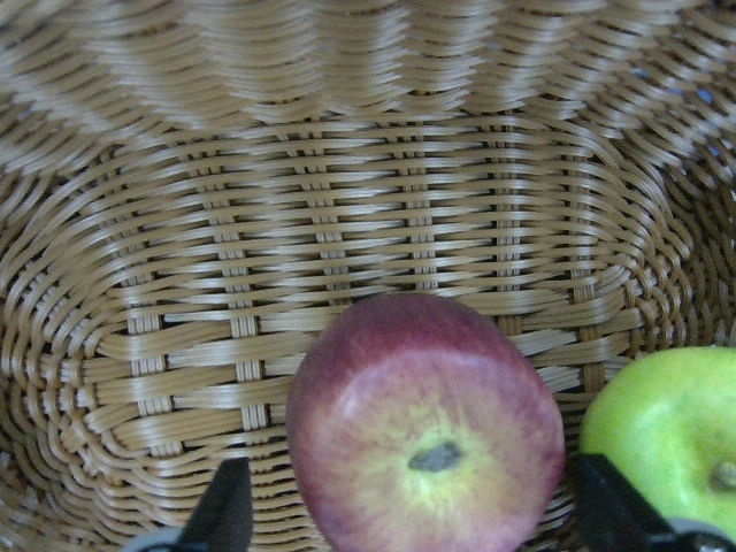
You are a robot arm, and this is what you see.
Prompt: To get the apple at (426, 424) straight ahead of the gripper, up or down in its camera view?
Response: Up

